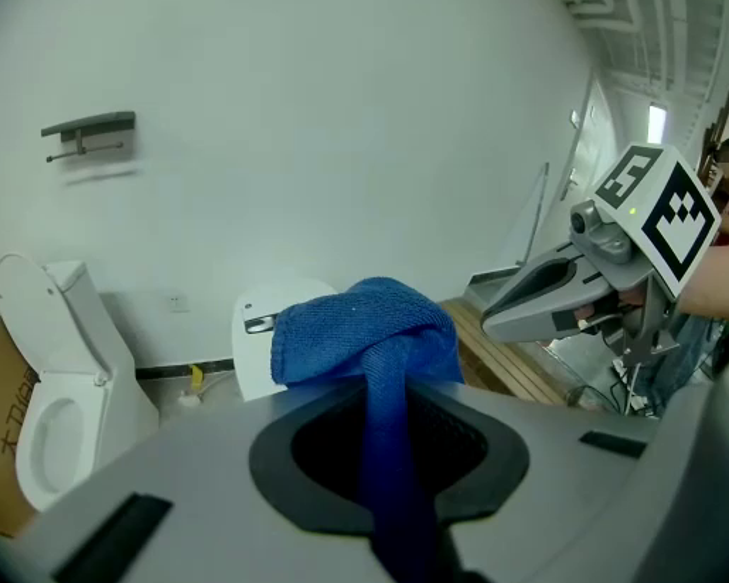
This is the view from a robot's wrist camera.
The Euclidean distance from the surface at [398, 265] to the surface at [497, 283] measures 1039 mm.
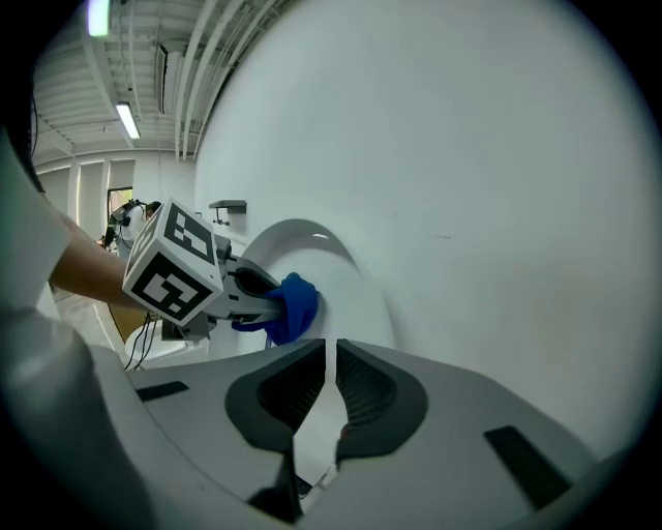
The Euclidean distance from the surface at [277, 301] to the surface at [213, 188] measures 1328 mm.
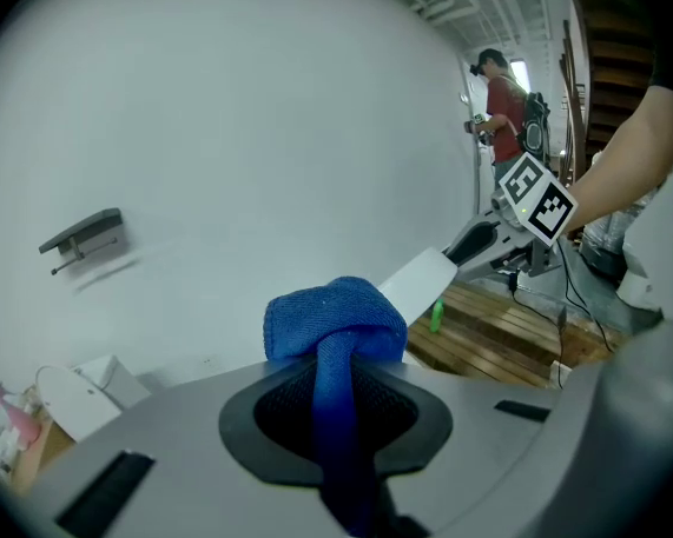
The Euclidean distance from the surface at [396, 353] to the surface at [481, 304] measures 1270 mm.
